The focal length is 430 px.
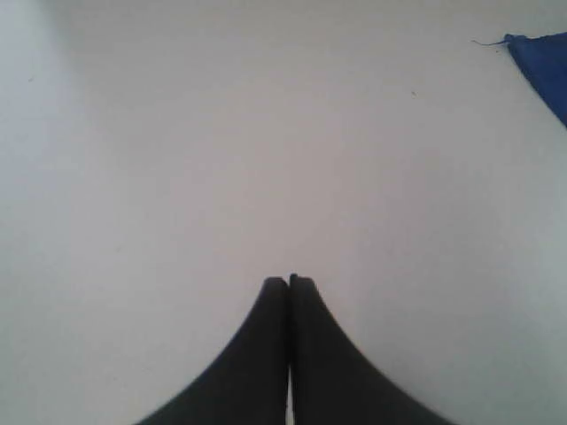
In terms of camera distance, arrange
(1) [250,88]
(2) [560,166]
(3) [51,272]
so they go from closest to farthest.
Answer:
1. (3) [51,272]
2. (2) [560,166]
3. (1) [250,88]

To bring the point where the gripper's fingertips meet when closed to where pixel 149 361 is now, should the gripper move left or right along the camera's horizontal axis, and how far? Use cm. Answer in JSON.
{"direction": "left", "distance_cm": 6.9}

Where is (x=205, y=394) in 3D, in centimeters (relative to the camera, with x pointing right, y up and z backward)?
(-1.1, -3.0, -6.6)

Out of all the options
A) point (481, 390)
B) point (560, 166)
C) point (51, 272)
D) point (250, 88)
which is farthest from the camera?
point (250, 88)

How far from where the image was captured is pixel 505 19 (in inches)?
18.82

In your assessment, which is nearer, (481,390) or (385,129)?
(481,390)

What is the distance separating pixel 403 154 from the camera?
33.6 centimetres

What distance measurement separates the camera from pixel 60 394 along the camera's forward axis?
0.693 ft

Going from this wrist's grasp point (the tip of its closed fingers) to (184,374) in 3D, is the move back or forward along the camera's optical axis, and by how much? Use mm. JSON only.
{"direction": "forward", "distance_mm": 97}

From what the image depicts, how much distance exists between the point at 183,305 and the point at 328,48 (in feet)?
1.04

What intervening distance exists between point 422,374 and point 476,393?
25 millimetres

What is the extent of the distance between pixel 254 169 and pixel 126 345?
15.1cm

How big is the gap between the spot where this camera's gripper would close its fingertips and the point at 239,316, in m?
0.13

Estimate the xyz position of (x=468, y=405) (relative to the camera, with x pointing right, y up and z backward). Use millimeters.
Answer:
(86, -99, -204)

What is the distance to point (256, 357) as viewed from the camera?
78 mm

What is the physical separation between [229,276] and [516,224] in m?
0.19

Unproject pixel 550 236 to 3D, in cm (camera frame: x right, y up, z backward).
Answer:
(16.8, -2.7, -27.5)

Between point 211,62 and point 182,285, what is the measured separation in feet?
0.86

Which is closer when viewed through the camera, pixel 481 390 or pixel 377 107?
pixel 481 390

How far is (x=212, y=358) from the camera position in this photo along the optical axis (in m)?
0.22

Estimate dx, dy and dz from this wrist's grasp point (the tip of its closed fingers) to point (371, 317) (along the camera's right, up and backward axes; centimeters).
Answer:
(4.7, -3.6, -11.8)

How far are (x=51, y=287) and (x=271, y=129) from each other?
19.6 cm

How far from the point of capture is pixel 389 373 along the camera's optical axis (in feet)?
0.71

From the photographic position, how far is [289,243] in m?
0.28

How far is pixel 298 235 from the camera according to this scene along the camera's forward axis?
11.00 inches

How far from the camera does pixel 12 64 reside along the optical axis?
1.428ft

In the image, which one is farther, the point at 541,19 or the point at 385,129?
the point at 541,19
